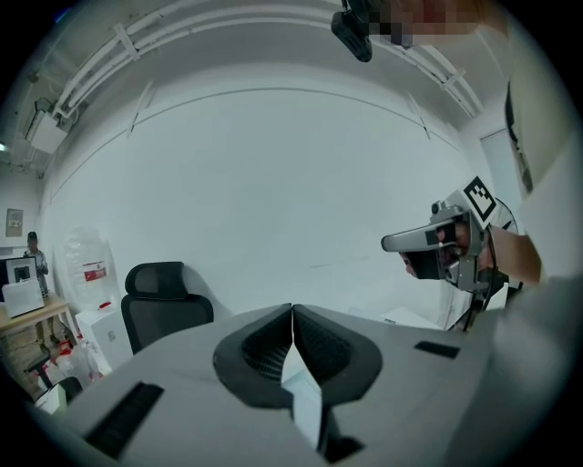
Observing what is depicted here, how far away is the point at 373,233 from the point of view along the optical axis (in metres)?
0.690

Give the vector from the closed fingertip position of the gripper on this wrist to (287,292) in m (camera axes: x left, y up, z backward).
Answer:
(0.031, -0.223, -0.516)

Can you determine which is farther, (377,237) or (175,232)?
(377,237)

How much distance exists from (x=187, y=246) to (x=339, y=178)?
84.7 centimetres

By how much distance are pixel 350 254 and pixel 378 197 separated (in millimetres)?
376

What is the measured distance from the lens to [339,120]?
27.03 inches

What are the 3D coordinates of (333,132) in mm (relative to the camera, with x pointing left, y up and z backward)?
(-242, 594, -680)

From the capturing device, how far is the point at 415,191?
0.745 meters

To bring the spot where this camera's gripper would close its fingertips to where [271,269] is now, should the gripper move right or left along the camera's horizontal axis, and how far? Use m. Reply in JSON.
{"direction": "left", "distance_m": 0.103}

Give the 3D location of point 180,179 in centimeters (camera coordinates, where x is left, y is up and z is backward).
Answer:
(58.6, 29.0, -57.9)

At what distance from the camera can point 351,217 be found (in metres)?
0.677

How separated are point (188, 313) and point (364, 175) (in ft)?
3.702

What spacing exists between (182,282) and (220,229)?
0.960 ft

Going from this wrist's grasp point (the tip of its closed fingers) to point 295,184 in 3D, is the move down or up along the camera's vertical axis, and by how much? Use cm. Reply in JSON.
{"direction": "up", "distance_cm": 29.5}

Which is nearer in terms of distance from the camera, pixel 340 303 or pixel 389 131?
pixel 340 303

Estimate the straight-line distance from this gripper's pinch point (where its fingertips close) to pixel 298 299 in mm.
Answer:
582

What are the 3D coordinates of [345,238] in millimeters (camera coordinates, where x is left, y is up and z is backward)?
(-270, -22, -669)

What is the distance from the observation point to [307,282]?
638mm

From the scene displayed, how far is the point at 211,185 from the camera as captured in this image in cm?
60.0

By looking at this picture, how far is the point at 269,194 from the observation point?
2.071ft

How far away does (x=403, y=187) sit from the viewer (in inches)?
28.71

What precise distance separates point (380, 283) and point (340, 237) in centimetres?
37.3

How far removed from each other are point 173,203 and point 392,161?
1.314 meters

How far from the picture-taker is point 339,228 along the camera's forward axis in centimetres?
66.7
